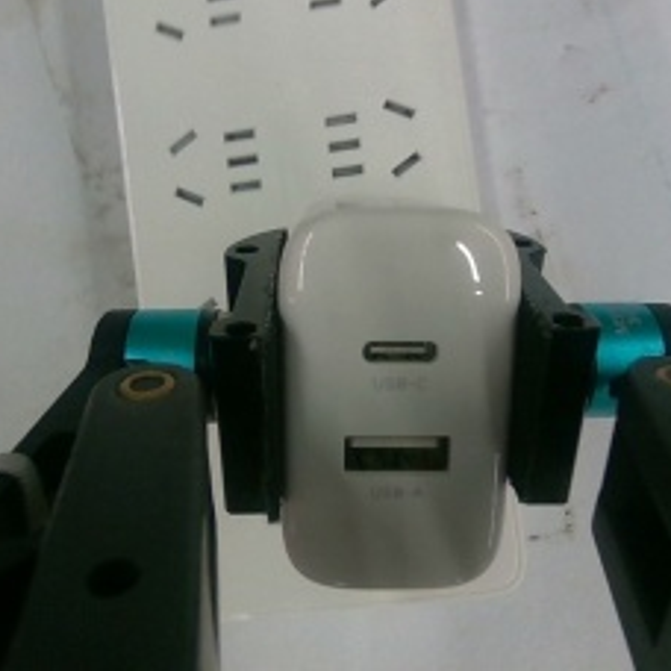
Input: If a torch held at the camera lights two identical objects, which ends up lit more strongly, the strip near (289, 98) or the white USB charger near (395, 392)?
[A] the white USB charger [B] the strip
Output: [A]
Input: Starting at the white USB charger near (395, 392) and applying the offset to the strip near (289, 98) twice, on which side of the strip near (289, 98) do you land, left or right?
[A] left [B] right
Output: [A]
Input: If the photo were rotated 90 degrees clockwise, would the white USB charger near (395, 392) appear below or above the strip near (289, 98)?
[A] below [B] above
Output: [A]
